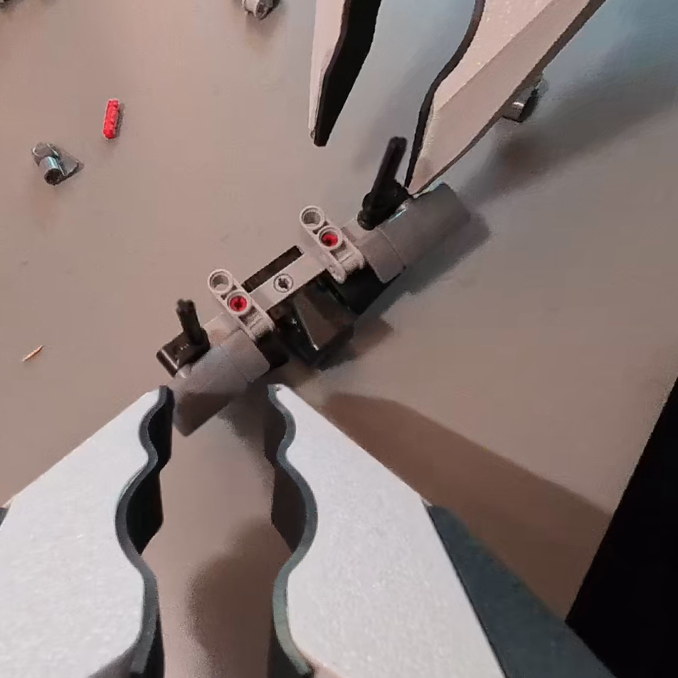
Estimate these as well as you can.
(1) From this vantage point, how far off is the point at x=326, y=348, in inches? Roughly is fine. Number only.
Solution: 7
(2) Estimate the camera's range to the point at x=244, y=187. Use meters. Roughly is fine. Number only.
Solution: 0.22
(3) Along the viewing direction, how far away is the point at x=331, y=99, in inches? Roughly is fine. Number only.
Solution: 7
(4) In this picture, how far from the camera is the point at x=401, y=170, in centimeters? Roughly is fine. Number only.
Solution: 22
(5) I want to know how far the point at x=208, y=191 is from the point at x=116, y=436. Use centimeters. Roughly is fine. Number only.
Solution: 13
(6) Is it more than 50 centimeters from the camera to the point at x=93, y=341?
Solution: no
